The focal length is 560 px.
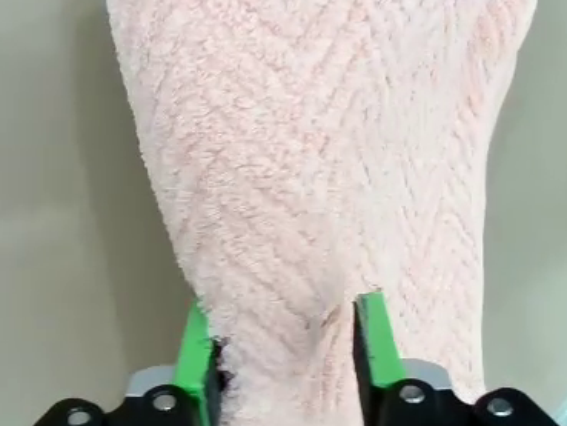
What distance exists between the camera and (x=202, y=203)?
0.506ft

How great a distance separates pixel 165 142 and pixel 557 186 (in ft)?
1.149

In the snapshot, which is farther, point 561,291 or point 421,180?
point 561,291

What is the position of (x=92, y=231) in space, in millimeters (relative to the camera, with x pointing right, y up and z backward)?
(-74, -8, -207)

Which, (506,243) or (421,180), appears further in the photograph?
(506,243)

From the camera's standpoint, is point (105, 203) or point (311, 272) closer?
point (311, 272)

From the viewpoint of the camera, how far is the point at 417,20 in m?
0.180

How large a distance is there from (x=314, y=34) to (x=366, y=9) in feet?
0.073

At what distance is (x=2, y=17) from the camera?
0.171 m

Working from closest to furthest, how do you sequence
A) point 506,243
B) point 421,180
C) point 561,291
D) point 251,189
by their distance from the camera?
point 251,189 → point 421,180 → point 506,243 → point 561,291

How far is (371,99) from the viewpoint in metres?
0.174

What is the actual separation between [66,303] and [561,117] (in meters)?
0.365

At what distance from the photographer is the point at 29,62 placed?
0.592 ft

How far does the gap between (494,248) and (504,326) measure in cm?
7.4

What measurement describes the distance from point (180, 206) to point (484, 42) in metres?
0.133

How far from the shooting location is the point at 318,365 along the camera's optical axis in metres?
0.174

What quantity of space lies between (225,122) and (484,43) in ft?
0.371

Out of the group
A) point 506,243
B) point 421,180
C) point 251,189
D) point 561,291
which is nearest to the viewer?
point 251,189

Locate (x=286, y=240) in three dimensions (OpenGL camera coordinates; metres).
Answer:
(0.001, -0.008, -0.163)

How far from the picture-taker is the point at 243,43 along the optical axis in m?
0.150

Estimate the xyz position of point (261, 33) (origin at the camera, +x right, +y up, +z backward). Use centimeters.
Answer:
(-0.6, 5.1, -15.2)

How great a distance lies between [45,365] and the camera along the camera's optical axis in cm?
20.5

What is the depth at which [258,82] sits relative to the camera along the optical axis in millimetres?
153
